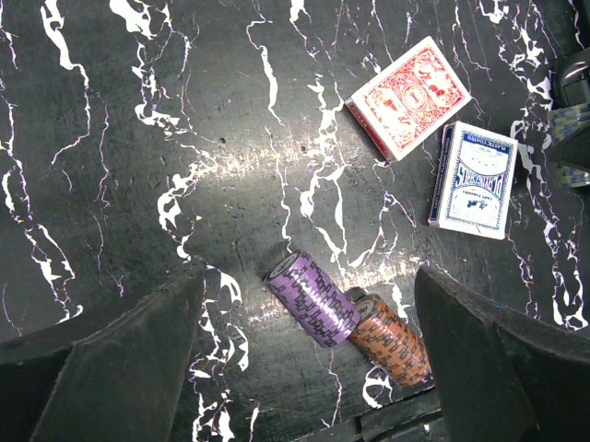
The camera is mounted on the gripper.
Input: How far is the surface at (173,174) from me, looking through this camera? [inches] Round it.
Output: 12in
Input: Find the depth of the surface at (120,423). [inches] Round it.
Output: 3in
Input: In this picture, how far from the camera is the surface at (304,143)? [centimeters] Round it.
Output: 32cm
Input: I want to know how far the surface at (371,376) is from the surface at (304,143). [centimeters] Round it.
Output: 20cm
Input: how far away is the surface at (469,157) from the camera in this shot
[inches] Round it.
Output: 13in
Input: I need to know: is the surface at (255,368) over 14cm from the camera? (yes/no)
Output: Yes
